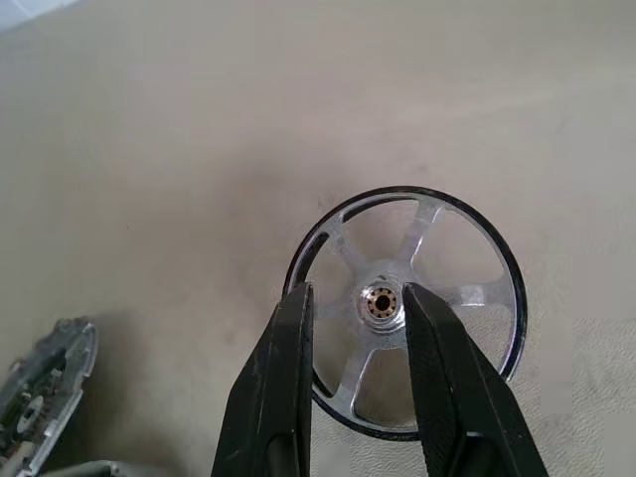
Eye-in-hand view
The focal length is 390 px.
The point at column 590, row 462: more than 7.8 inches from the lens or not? No.
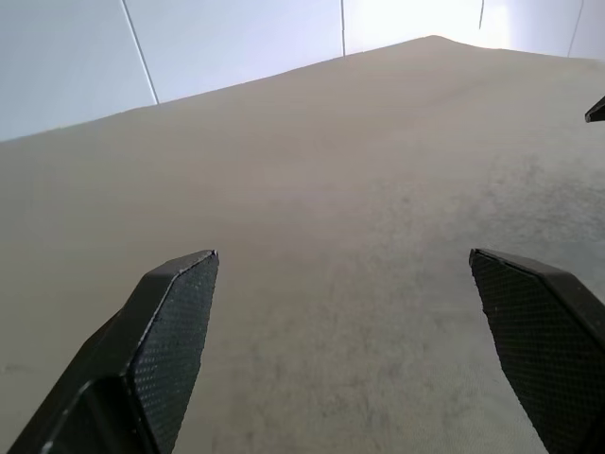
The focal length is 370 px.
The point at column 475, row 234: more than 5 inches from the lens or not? Yes.
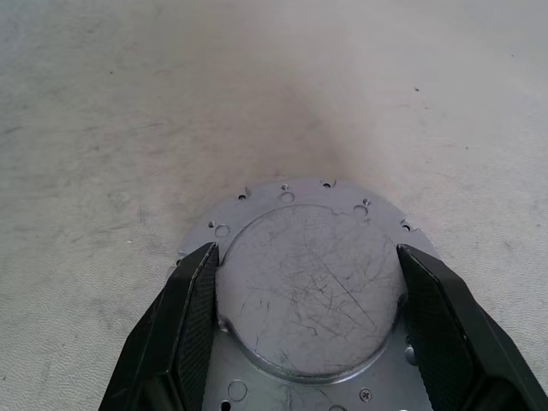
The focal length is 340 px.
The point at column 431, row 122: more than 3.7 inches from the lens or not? Yes.
